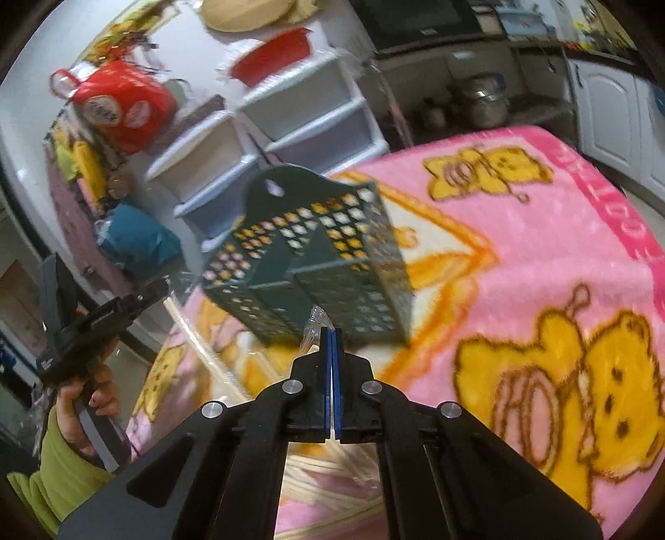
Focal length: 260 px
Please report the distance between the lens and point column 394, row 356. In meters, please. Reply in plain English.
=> Along the camera's viewing axis, point column 394, row 356 is 0.208 meters out.
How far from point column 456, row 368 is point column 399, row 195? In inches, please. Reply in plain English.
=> The Euclidean distance from point column 399, row 195 to point column 456, row 368 measures 11.3 inches.
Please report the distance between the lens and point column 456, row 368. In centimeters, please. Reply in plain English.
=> Point column 456, row 368 appears at a camera distance of 17.2 centimeters.
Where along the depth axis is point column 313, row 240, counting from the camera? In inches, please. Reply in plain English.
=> Point column 313, row 240 has a depth from the camera of 8.1 inches.
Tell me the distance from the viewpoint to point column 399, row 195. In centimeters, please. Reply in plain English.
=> In this image, the depth of point column 399, row 195 is roughly 38.1 centimeters.
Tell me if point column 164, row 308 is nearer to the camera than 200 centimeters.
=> Yes.
